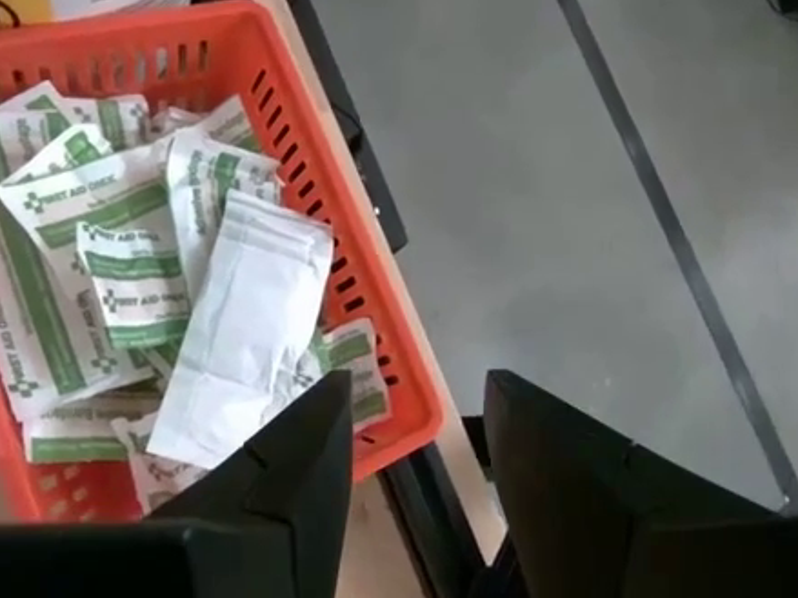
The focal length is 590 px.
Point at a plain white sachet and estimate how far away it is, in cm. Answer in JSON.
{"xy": [257, 306], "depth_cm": 16.4}
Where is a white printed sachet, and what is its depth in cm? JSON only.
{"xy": [59, 362], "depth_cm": 15.1}
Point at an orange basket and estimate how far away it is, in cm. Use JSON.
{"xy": [200, 53], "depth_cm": 19.6}
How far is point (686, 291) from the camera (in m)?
1.514
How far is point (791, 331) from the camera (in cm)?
163.7
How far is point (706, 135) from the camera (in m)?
1.707
